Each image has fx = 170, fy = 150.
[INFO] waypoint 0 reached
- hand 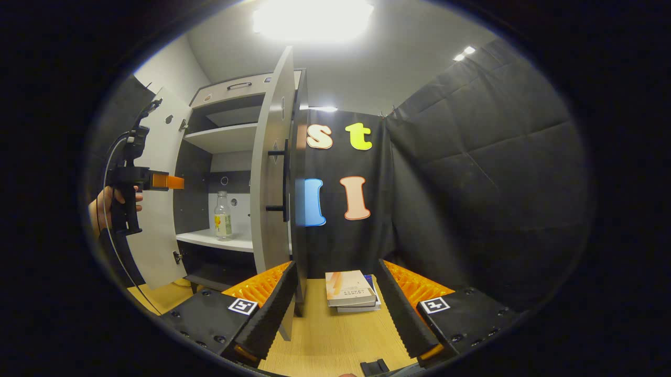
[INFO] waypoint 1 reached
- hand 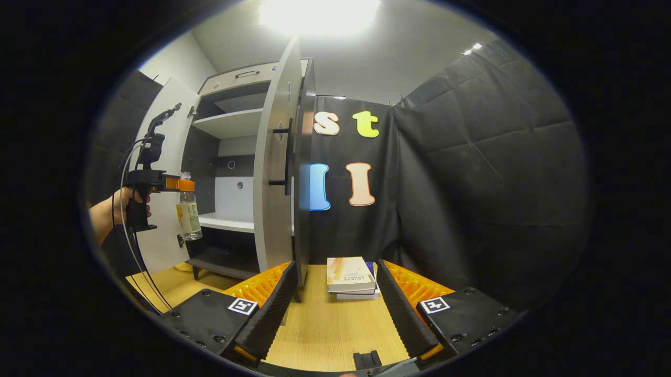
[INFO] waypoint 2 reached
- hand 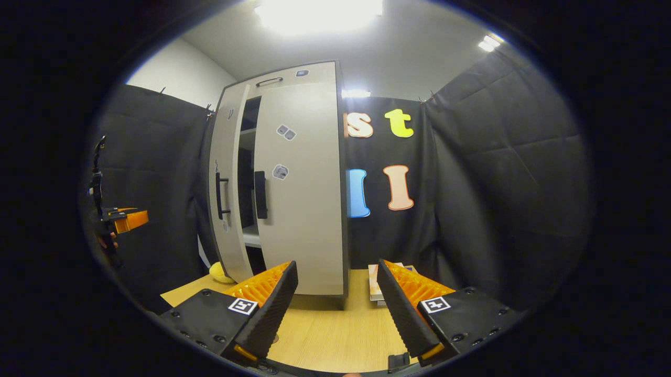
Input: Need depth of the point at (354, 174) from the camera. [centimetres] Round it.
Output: approx. 92 centimeters
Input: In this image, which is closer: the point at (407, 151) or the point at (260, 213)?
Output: the point at (260, 213)
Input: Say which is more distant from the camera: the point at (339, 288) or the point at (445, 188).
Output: the point at (445, 188)
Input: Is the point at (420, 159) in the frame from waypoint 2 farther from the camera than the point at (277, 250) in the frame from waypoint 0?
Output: yes
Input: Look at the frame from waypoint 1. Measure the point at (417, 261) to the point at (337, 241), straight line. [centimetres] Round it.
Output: approx. 53 centimeters
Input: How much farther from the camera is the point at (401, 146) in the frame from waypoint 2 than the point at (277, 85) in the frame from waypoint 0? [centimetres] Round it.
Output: 78 centimeters
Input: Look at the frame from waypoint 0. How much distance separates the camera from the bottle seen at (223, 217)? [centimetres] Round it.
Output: approx. 51 centimeters
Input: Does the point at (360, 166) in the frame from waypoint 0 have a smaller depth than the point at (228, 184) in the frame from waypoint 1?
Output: no
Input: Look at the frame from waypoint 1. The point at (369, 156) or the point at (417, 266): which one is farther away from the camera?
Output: the point at (369, 156)
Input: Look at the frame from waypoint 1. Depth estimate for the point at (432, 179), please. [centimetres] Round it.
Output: approx. 83 centimeters
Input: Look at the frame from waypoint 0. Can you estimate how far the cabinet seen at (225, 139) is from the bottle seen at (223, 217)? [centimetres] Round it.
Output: approx. 38 centimeters
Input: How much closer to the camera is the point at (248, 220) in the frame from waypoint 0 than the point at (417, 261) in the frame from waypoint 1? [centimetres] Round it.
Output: 12 centimeters
